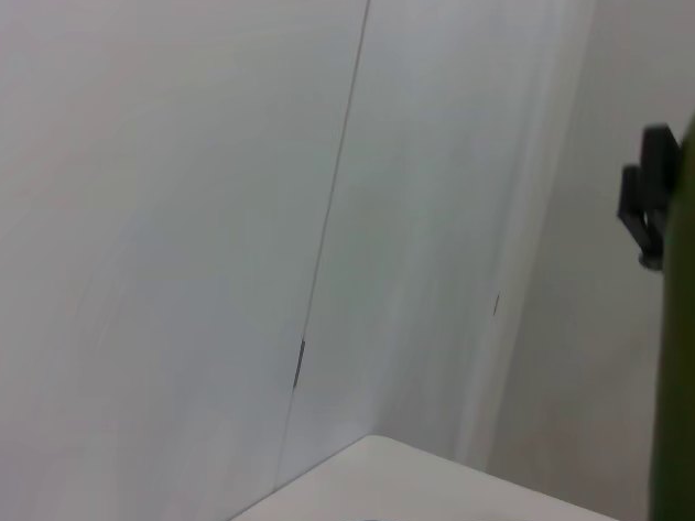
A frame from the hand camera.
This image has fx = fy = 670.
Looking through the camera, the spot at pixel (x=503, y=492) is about 71.6 cm away.
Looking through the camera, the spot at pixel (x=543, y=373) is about 159.3 cm away.
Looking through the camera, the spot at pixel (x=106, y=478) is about 39.5 cm away.
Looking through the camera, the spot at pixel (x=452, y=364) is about 107.8 cm away.
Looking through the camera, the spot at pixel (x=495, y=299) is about 126.1 cm away.
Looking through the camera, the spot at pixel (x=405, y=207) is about 73.0 cm away.
